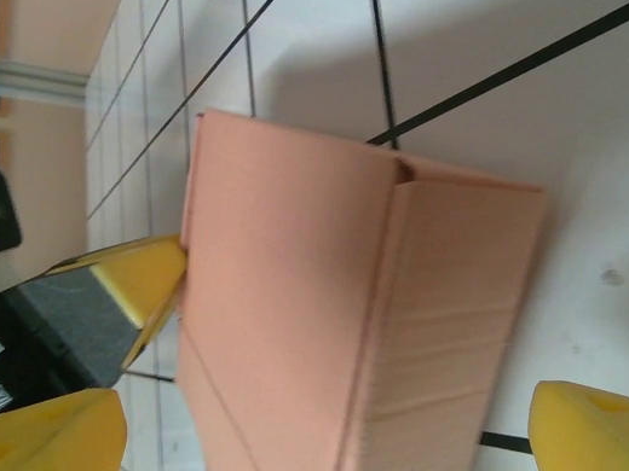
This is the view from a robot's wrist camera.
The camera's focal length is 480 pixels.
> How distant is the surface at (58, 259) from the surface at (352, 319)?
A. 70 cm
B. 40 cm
A
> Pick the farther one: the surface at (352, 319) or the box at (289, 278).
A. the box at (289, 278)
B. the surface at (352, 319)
A
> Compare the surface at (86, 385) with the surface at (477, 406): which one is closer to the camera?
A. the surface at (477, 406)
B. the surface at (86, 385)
A
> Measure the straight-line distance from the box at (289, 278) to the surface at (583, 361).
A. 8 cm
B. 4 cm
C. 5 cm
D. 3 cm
A
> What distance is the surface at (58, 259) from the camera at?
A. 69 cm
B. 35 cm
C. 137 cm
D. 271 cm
A
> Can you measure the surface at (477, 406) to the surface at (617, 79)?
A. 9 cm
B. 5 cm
A
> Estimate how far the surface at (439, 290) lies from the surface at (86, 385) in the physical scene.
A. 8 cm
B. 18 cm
B
